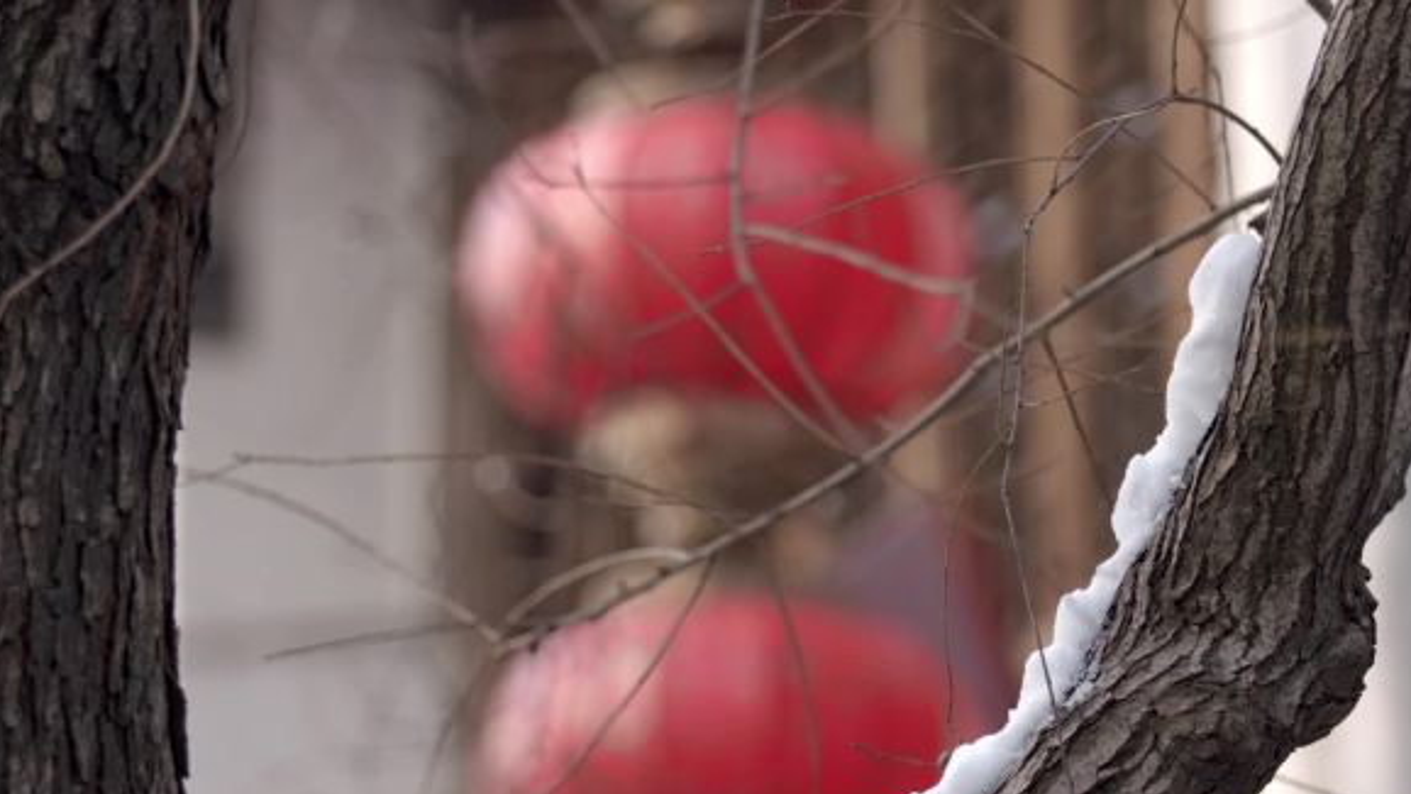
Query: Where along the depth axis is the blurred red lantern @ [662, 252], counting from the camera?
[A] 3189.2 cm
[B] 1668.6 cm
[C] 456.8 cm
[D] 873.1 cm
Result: [C] 456.8 cm
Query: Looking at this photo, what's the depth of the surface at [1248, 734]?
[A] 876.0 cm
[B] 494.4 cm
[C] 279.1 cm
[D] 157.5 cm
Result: [C] 279.1 cm
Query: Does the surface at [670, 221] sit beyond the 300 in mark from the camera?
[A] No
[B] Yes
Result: [A] No
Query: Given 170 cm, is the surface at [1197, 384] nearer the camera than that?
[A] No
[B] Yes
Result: [A] No
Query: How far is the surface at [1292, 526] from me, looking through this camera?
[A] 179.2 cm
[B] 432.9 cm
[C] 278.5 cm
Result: [C] 278.5 cm
